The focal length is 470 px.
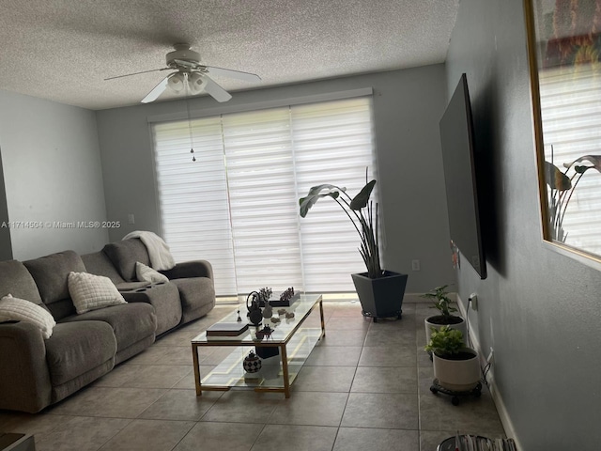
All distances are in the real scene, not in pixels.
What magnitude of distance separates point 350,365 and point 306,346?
52cm

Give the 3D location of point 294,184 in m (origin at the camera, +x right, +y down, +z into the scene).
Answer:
(-0.07, -0.47, 5.31)

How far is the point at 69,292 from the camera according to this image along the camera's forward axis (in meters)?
3.91

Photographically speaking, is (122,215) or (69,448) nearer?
(69,448)

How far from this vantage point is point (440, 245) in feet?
16.4

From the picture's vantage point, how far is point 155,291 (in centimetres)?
420

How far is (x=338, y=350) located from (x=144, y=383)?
1.45 meters

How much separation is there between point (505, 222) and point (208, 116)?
4.21 m

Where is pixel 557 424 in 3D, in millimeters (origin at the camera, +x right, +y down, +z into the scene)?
(753, 582, 1365)

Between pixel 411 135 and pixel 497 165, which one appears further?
pixel 411 135

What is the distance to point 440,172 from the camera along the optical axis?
495cm

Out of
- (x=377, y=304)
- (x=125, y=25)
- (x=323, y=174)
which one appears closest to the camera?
(x=125, y=25)

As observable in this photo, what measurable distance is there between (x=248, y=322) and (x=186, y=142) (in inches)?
120

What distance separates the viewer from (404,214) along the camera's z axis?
508cm

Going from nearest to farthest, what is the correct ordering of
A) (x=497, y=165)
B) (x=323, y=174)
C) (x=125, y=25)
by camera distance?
(x=497, y=165)
(x=125, y=25)
(x=323, y=174)

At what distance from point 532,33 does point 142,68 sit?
362 cm

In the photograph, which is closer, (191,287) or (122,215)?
(191,287)

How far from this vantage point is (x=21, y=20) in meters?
2.95

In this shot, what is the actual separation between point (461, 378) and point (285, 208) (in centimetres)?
317

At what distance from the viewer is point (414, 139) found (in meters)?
5.00

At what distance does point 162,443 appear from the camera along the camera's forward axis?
2424 millimetres

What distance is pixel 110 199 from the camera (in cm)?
591

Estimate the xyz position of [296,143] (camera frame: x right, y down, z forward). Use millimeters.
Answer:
(-48, -931, 5277)
